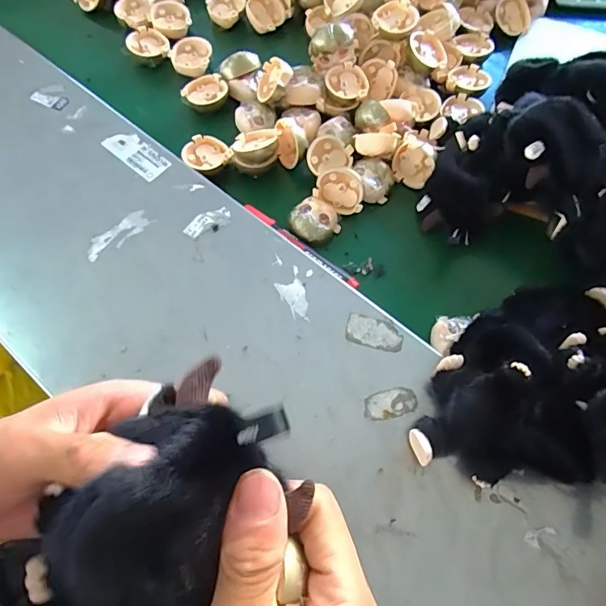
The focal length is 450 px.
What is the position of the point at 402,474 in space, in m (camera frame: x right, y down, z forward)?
(0.076, 0.131, 0.346)

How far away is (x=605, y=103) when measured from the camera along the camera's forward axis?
436 millimetres

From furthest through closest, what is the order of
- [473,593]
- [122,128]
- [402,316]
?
[122,128] → [402,316] → [473,593]

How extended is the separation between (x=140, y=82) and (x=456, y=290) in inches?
17.95

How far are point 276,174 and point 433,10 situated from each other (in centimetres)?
28.2

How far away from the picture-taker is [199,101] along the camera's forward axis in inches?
20.48

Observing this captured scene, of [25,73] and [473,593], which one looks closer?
[473,593]

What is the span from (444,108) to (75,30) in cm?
50.7

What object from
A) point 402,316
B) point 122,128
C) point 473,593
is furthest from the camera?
point 122,128

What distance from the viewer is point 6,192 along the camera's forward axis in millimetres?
477

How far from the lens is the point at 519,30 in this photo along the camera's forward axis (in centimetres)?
57.6

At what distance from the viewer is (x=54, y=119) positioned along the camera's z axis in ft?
1.651

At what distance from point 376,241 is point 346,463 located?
221mm

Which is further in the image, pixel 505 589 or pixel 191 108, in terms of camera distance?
pixel 191 108

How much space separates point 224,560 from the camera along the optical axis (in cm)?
15.9

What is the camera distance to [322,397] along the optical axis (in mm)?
371

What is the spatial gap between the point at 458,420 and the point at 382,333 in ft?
0.318

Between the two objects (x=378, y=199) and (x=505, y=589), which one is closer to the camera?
(x=505, y=589)

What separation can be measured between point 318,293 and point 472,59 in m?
0.367

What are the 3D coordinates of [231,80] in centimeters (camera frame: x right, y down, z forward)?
(-8.3, -25.8, 52.6)

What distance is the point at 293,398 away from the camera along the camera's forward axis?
0.369 meters

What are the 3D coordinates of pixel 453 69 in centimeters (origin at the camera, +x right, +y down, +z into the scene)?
(17.8, -27.7, 53.7)

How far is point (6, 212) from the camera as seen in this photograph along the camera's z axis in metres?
0.469
